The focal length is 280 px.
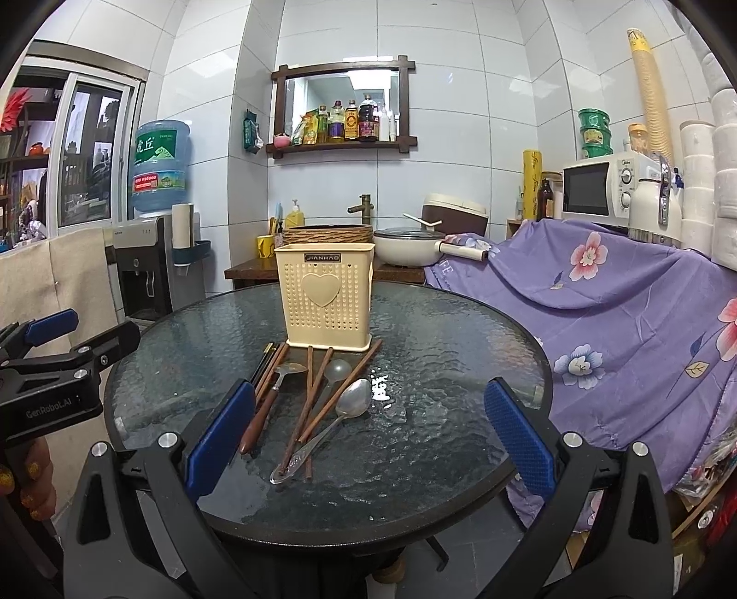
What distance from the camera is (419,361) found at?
40.3 centimetres

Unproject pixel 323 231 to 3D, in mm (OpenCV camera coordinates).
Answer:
(-167, -241, 1025)

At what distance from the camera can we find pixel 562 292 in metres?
0.691

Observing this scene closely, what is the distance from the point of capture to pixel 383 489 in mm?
195

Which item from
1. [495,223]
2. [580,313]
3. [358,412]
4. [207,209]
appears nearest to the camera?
[358,412]

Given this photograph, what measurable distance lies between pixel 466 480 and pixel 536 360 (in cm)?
26.7

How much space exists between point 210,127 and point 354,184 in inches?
30.51

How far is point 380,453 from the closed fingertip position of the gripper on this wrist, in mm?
154

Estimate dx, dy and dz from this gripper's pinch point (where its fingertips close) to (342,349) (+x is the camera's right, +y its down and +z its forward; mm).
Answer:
(-40, 45, 304)

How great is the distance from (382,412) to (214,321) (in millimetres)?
428

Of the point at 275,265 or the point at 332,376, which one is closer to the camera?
the point at 332,376

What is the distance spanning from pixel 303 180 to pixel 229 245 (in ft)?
1.802

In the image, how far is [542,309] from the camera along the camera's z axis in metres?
0.715

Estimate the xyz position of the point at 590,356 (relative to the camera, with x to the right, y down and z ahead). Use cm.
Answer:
(51.3, 13.7, 49.6)

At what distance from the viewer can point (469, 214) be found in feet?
3.730

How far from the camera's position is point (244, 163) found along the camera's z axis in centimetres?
113.0

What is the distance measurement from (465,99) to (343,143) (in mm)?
710

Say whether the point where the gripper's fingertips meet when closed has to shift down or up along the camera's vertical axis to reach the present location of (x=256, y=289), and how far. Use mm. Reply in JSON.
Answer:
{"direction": "up", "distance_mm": 59}

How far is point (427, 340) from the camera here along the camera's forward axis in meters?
0.469

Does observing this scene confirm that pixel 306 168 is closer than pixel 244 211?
No

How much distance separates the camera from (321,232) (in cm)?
102.3

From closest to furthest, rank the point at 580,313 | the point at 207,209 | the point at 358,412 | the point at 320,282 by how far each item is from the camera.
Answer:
the point at 358,412 → the point at 320,282 → the point at 580,313 → the point at 207,209

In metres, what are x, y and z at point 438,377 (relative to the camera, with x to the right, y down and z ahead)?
(0.095, 0.108, 0.364)

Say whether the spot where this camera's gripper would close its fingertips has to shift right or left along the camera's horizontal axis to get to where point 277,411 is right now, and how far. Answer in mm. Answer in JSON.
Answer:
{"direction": "left", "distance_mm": 104}

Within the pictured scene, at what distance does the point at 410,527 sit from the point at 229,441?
157mm

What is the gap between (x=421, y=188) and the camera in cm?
135.0

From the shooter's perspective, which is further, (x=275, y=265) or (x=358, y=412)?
(x=275, y=265)
